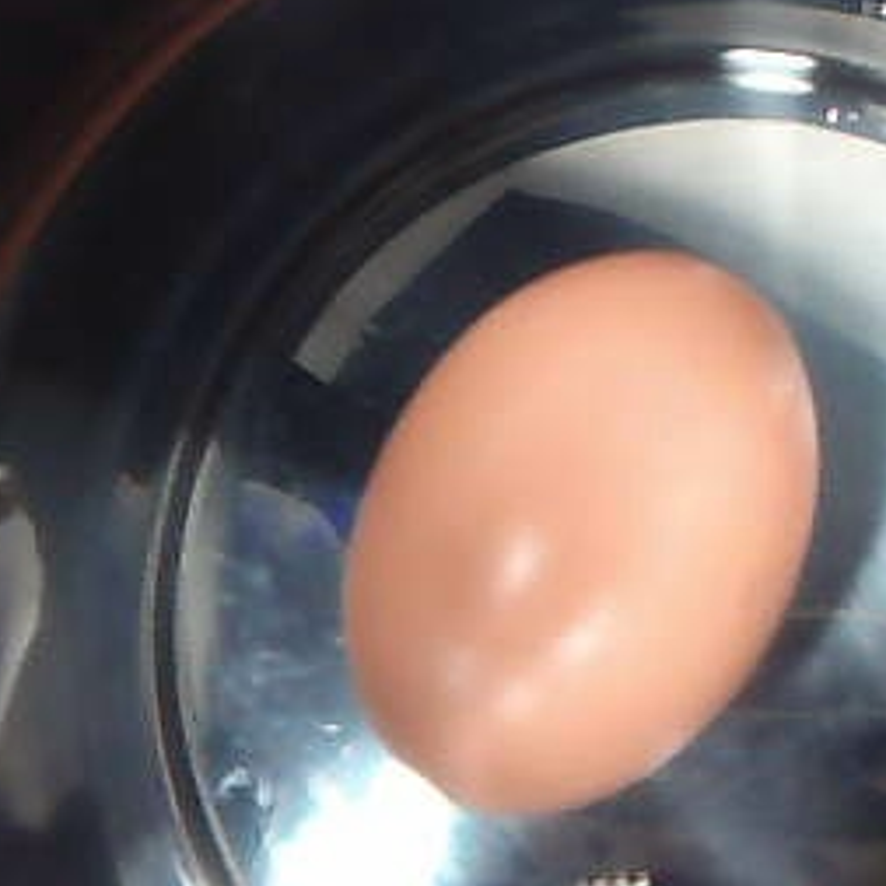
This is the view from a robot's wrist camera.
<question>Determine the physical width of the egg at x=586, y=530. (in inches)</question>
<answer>1.7 in.</answer>
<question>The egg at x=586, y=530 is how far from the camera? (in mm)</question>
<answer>141 mm.</answer>
